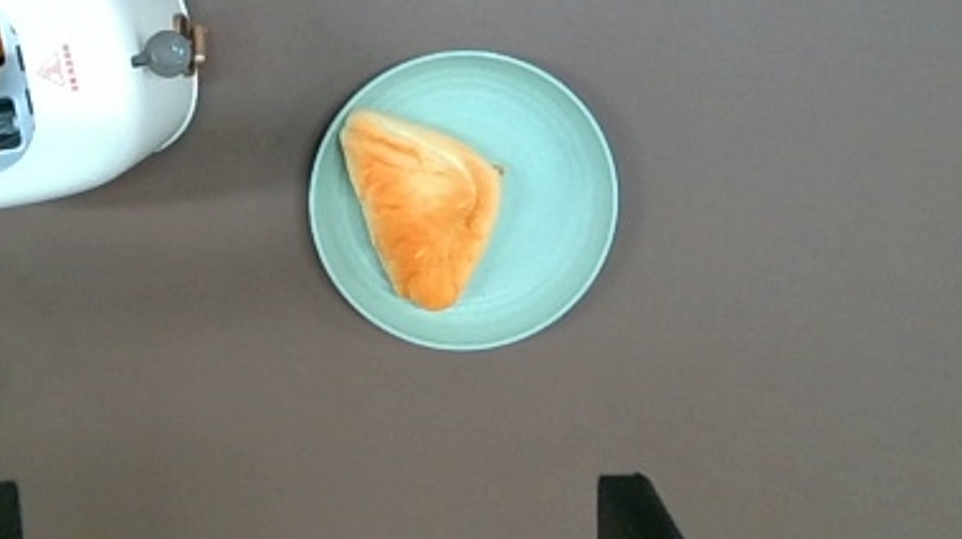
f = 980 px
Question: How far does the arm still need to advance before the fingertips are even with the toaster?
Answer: around 34.3 cm

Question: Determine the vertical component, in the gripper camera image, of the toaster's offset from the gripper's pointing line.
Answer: 3.7 cm up

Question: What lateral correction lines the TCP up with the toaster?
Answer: 18.4 cm to the left

